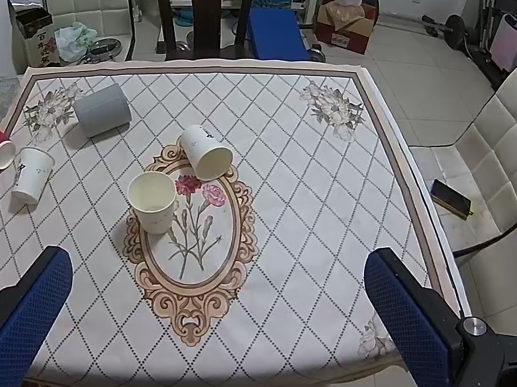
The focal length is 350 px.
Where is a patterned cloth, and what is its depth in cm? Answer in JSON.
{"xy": [305, 247], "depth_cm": 55.5}
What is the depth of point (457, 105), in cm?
197.9
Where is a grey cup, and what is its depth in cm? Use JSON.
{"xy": [103, 109], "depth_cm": 66.0}
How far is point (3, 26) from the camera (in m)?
1.082
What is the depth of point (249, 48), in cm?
192.0
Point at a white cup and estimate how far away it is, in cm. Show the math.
Position in the image: (205, 151)
Edge pixels: (179, 138), (226, 172)
Span in the image = √((226 − 179)² + (172 − 138)²) = 58 px
True span ≈ 10.6 cm
Depth = focal length × true span ÷ span in the image = 350 × 10.6 ÷ 58 = 64.0 cm
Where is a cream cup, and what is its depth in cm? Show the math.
Position in the image: (154, 202)
Edge pixels: (129, 203), (176, 203)
Span in the image = 176 − 129 = 47 px
True span ≈ 7.1 cm
Depth = focal length × true span ÷ span in the image = 350 × 7.1 ÷ 47 = 52.9 cm
